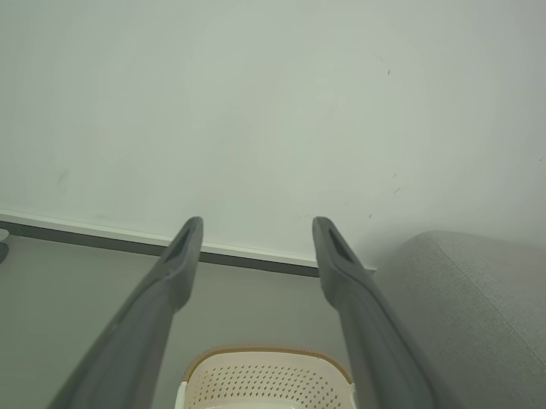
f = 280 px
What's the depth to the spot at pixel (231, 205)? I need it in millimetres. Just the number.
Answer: 664
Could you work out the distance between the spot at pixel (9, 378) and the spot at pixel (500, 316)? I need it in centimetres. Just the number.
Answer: 82.8
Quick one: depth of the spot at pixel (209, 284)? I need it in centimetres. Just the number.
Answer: 69.3
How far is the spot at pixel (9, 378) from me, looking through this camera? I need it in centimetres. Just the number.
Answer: 38.7
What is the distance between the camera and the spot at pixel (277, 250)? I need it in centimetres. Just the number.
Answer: 76.6
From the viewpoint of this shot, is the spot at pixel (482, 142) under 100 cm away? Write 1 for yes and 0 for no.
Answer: 1
